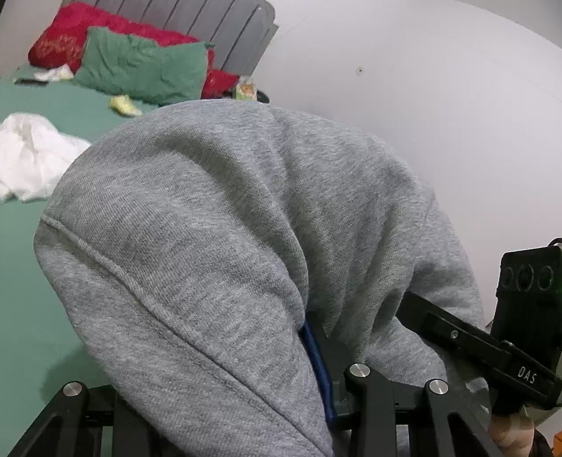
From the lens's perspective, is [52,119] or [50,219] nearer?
[50,219]

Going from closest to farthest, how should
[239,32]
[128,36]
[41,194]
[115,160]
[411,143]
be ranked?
[115,160] → [41,194] → [128,36] → [239,32] → [411,143]

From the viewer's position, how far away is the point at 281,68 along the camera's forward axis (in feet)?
6.007

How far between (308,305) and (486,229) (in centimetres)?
196.9

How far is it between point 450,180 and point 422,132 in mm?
444

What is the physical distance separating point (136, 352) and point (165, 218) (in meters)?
0.037

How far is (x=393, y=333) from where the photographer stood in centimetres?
11.3

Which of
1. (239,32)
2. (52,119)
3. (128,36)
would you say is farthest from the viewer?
(239,32)

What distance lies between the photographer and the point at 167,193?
0.076 metres

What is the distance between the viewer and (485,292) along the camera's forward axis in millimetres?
1453

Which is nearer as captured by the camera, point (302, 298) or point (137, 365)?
point (137, 365)

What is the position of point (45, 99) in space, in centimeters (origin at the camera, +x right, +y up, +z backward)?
(-74.8, 45.1, -56.1)

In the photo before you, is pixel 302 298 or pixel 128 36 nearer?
pixel 302 298

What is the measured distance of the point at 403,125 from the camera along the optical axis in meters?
1.980

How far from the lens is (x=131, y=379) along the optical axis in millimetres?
54

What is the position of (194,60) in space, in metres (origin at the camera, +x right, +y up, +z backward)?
(-0.345, 0.727, -0.963)

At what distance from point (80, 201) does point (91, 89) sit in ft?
3.864

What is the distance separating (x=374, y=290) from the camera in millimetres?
106

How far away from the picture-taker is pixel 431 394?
6.4 centimetres

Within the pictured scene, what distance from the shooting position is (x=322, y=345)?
8.9 cm

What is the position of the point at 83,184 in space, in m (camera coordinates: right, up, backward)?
(-0.066, 0.016, -0.074)

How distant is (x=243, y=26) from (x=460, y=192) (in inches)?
72.62

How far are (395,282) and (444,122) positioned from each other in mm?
2173
